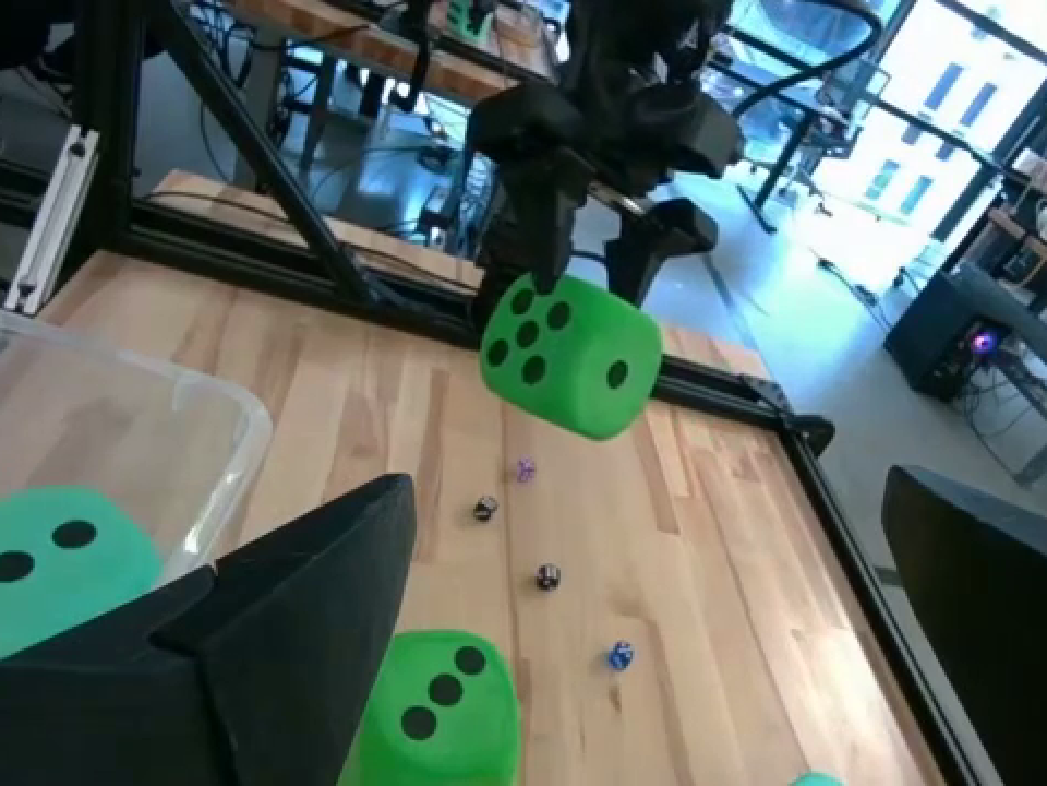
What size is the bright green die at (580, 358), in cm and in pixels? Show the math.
Physical size: about 10.1 cm
Edges: (494, 315), (648, 392)
Size in pixels = sqrt((648 - 494)^2 + (392 - 315)^2) = 172 px
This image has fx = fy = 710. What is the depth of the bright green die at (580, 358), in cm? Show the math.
Depth = focal length * physical size / size in pixels = 710 * 10.1 / 172 = 41.7 cm
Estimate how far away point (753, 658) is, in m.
0.566
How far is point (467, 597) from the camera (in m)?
0.498
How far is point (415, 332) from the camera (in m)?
0.713
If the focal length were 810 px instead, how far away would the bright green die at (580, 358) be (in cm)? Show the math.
Depth = focal length * physical size / size in pixels = 810 * 10.1 / 172 = 47.6 cm
